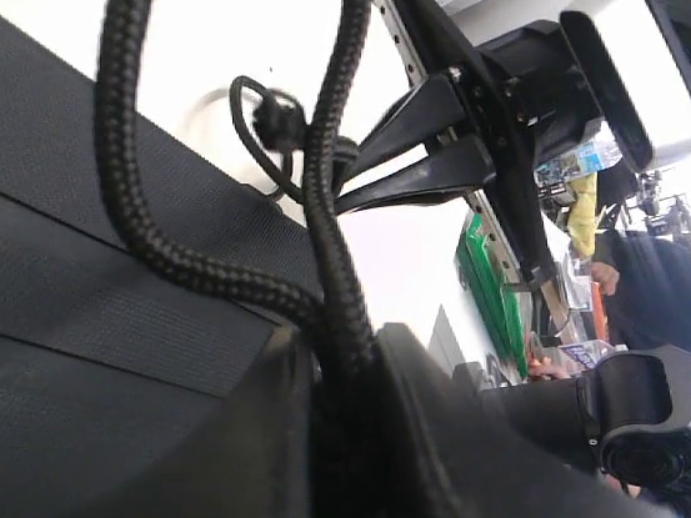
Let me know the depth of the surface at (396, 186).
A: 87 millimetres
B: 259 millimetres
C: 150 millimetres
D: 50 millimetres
B
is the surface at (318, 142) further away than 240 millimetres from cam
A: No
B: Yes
A
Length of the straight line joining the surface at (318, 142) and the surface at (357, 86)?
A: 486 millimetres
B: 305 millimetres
A
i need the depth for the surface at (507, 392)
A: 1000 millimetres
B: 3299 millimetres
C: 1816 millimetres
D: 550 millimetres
D
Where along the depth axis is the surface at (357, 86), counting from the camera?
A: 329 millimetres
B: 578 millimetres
B
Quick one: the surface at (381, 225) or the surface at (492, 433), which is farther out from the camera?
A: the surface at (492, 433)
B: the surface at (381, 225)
B
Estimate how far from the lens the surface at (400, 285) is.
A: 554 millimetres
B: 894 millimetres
A
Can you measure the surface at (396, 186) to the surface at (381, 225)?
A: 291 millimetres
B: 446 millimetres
A
